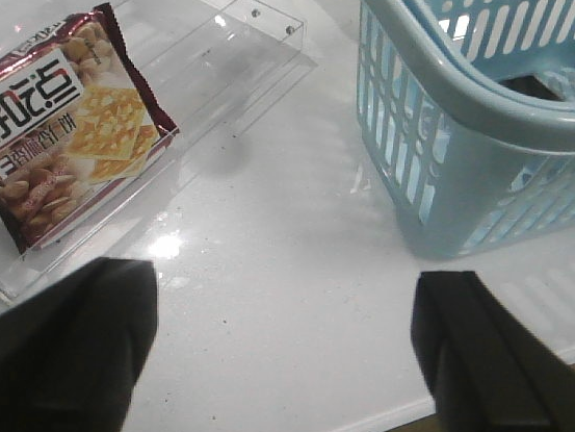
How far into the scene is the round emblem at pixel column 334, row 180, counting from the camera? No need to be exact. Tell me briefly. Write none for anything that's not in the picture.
none
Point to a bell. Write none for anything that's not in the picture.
none
Locate the basket with one point. Write none for anything that's not in the picture.
column 479, row 111
Where in the image do you see the maroon-edged cracker packet, and how far from the camera (in metres)? Write none for anything that's not in the picture.
column 58, row 132, 0.34 m
